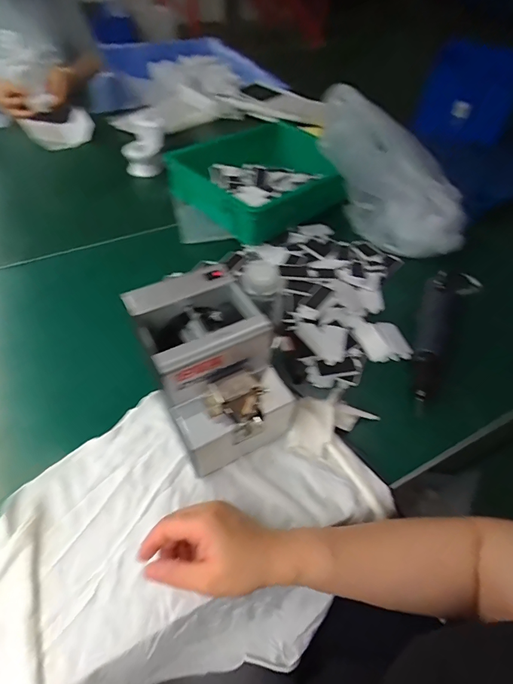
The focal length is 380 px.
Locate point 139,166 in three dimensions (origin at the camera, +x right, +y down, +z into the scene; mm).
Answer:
(-263, -393, 847)

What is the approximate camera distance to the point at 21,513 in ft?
1.312

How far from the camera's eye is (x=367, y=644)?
47.9 centimetres

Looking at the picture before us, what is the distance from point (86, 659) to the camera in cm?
33.2

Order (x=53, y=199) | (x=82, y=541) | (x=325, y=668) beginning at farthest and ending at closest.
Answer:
(x=53, y=199)
(x=325, y=668)
(x=82, y=541)

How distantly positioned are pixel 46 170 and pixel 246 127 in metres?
0.645

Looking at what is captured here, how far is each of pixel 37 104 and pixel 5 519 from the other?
1.061m

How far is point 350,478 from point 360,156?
522 millimetres

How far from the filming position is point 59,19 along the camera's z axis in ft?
3.476

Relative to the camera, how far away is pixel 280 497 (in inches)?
16.81

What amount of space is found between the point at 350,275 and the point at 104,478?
0.479m

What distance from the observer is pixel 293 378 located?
0.530 meters

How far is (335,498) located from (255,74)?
5.107ft

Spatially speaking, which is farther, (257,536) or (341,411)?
(341,411)

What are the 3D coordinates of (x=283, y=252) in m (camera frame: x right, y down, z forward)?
(0.048, -0.164, 0.690)

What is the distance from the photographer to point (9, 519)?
0.395 metres

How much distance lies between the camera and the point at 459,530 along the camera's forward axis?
379 mm

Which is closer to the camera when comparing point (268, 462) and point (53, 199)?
point (268, 462)

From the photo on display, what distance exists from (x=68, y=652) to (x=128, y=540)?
0.096m

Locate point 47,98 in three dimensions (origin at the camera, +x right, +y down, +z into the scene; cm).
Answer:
(-55.3, -64.3, 100.2)

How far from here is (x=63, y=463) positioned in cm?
44.1

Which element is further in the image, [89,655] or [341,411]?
[341,411]

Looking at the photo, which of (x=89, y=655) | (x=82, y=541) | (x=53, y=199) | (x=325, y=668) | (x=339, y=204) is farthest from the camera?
(x=53, y=199)
